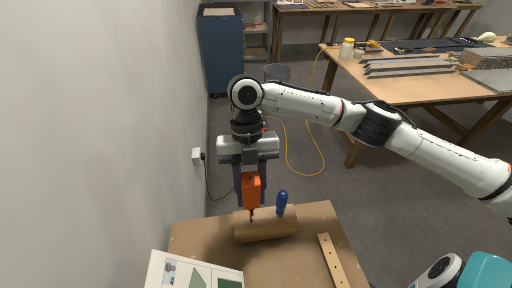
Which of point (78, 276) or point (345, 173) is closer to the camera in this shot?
point (78, 276)

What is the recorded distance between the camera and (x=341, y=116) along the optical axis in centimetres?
41.2

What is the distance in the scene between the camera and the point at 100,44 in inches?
15.76

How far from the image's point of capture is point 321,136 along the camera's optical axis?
7.141 feet

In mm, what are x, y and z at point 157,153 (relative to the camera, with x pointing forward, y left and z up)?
(643, 320, -31)

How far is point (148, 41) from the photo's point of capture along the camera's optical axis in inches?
26.21

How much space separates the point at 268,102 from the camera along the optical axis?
1.224ft

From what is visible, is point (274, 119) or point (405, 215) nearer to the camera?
point (405, 215)

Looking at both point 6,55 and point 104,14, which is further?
point 104,14

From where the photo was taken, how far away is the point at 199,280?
40.6 cm

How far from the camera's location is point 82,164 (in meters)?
0.32

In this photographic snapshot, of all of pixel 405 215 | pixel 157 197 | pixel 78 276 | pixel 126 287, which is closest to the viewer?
pixel 78 276

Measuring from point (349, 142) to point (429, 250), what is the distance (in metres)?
0.93

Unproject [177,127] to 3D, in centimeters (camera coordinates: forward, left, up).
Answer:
(92.0, 36.4, 7.7)

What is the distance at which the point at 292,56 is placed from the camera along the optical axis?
3774 mm

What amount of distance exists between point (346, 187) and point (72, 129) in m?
1.81

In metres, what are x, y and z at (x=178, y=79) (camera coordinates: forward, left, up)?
(1.037, 0.406, 0.338)

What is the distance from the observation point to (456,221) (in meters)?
1.51

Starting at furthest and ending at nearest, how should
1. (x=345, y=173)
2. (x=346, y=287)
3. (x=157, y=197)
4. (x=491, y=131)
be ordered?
1. (x=491, y=131)
2. (x=345, y=173)
3. (x=157, y=197)
4. (x=346, y=287)

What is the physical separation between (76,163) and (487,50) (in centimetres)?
260.1

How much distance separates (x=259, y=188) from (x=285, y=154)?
61.68 inches

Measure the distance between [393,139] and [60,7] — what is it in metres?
0.64

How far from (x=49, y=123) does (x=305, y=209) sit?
26.30 inches
